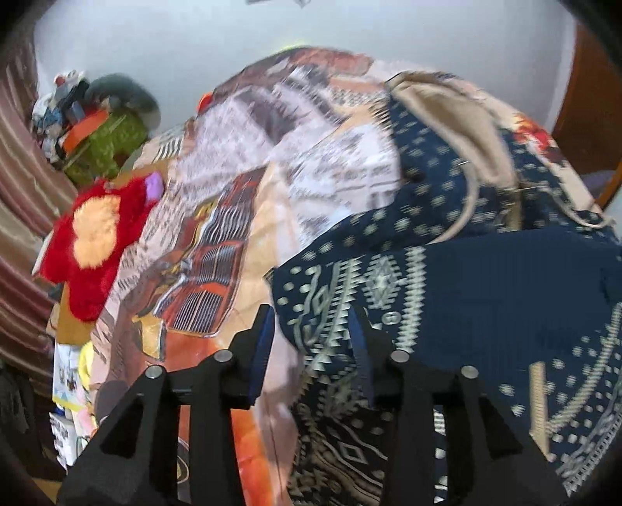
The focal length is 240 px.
Query: Measured from the camera, is the point at (165, 101) farther than the point at (499, 341)?
Result: yep
Query: In terms of distance from the camera, does the point at (201, 345) exceed the point at (161, 104)?
Result: nope
Query: So how far away from us is the point at (333, 238) in this picture? I need it in centimeters.
Result: roughly 25.1 cm
Query: If I drew a straight line from the point at (421, 99) to the point at (499, 341), how long would it be? I need it in centimeters.
Result: roughly 31.5 cm
Query: Estimate the distance that separates the point at (165, 101) and the point at (161, 104). I need it in centimeters.
Result: roughly 3.9 cm
Query: Estimate depth: the point at (421, 99). I need it in centimeters.
Result: roughly 26.4 cm
Query: Depth reading at the point at (113, 234)? I need it in centimeters.
Result: roughly 30.0 cm
